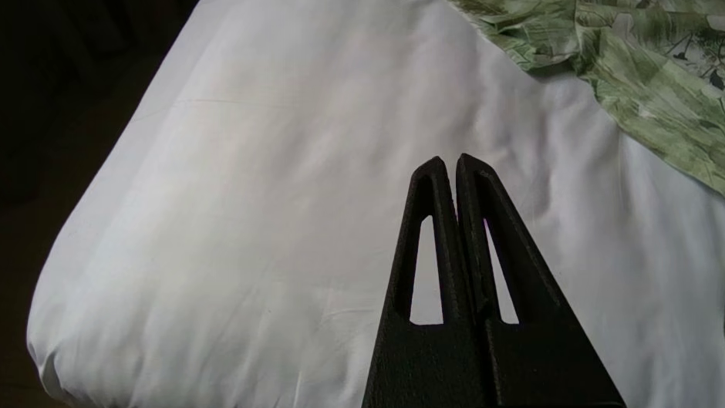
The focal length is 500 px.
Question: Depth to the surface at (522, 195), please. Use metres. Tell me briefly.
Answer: Looks like 0.357 m.

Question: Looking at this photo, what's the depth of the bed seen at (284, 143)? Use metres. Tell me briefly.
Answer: 0.358 m or so.

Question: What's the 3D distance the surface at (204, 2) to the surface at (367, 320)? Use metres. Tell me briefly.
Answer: My estimate is 0.328 m.

